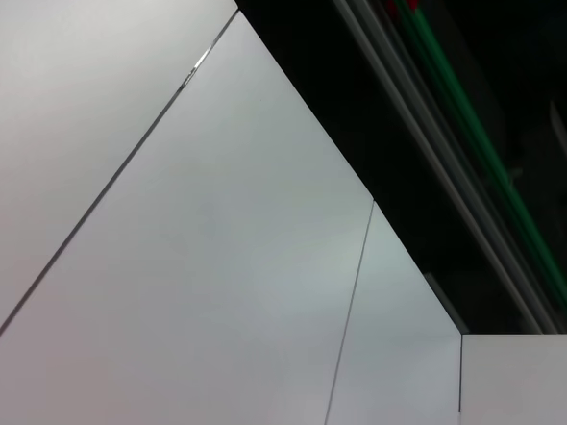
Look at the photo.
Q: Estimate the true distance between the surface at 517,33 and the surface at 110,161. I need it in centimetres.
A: 169.0
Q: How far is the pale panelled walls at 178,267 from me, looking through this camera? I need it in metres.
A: 0.564
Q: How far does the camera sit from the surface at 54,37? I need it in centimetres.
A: 52.5
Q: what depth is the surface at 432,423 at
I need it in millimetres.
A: 878
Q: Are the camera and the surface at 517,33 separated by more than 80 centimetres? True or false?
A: true
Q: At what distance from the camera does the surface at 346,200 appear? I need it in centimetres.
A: 84.4
